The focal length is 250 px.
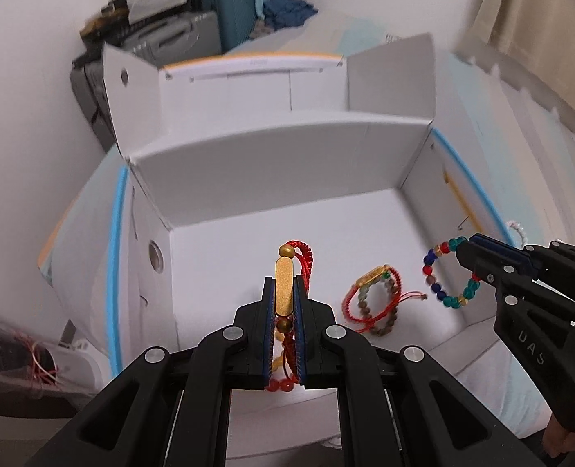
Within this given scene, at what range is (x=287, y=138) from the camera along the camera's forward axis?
0.225m

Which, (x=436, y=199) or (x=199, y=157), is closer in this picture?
(x=199, y=157)

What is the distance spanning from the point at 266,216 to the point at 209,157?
11.1 cm

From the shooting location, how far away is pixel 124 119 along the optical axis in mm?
186

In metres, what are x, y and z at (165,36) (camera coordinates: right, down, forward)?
(-0.316, -0.508, 0.443)

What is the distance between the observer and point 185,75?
13.28 inches

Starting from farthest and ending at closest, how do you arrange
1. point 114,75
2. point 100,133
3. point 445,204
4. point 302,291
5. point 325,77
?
point 100,133 > point 325,77 > point 445,204 > point 114,75 > point 302,291

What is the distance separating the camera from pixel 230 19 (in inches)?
23.83

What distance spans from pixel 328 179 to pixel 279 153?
7.8 centimetres

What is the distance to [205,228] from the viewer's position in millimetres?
292

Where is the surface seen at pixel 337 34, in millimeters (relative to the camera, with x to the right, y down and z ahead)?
(192, -743, 710)

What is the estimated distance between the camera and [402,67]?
0.869ft

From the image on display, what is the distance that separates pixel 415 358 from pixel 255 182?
23.3 centimetres

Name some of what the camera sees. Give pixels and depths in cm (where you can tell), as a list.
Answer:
- open white box [285, 154]: 24.1 cm
- red cord bracelet [304, 258]

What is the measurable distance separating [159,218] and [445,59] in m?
1.158

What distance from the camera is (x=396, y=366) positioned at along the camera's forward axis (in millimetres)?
66

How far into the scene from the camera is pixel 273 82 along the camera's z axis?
0.385 m
